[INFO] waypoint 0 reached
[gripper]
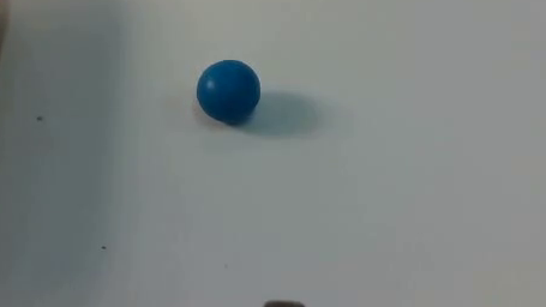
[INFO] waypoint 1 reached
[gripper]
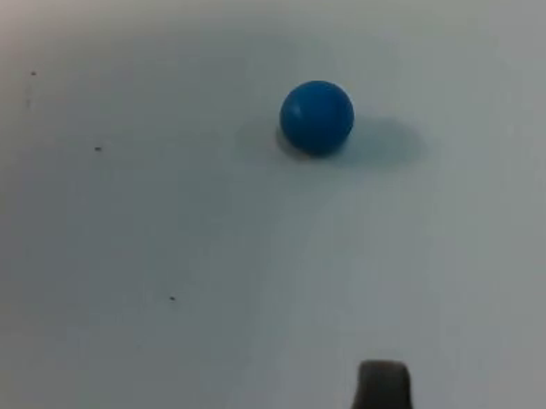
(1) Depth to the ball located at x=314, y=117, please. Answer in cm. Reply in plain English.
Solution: The depth of the ball located at x=314, y=117 is 48.9 cm.
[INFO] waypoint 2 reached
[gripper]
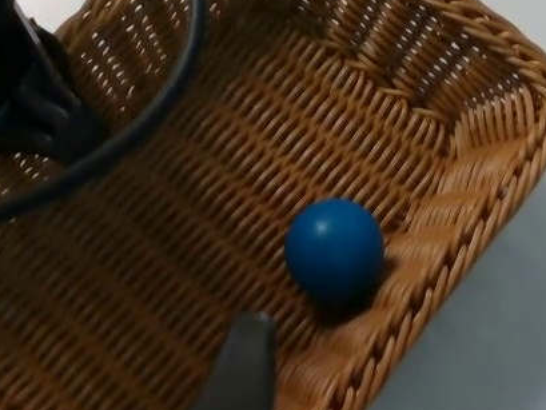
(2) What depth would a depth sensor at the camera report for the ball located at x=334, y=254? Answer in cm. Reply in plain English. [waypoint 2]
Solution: Measured from the camera, the ball located at x=334, y=254 is 33.9 cm away.
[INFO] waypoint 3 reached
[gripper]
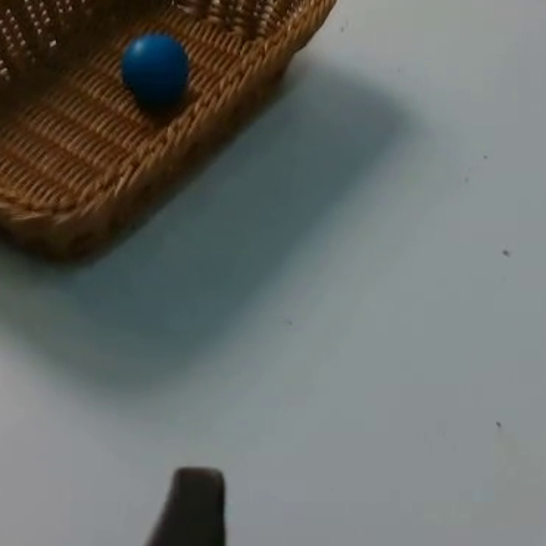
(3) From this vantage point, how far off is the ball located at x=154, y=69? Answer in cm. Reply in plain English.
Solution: The estimated depth of the ball located at x=154, y=69 from the camera is 56.9 cm.
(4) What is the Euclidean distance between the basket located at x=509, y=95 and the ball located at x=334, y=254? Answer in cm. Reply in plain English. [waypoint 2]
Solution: The basket located at x=509, y=95 and the ball located at x=334, y=254 sit about 10.7 cm from each other.
